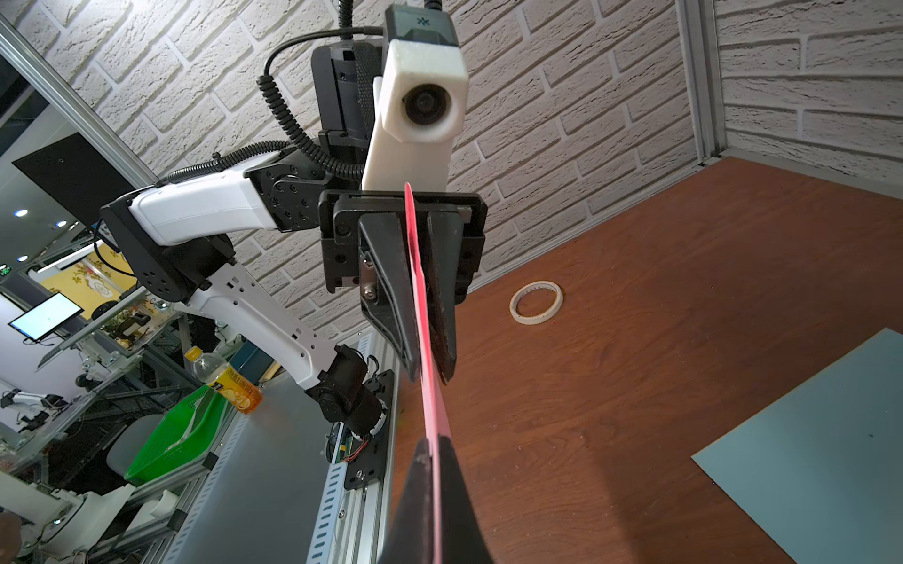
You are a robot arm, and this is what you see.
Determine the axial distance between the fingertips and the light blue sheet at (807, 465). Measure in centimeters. 10.5 centimeters
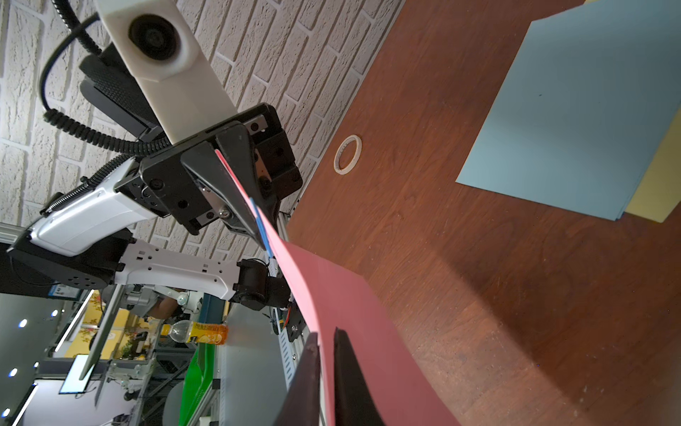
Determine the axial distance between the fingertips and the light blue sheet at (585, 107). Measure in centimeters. 18.7 centimeters
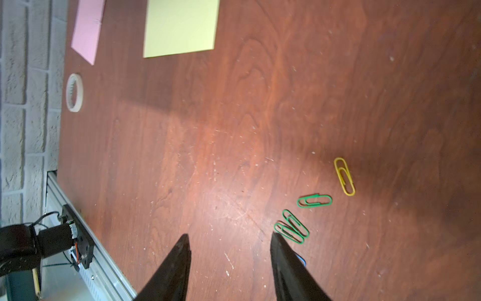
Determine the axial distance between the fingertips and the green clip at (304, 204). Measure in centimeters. 5.3 centimeters
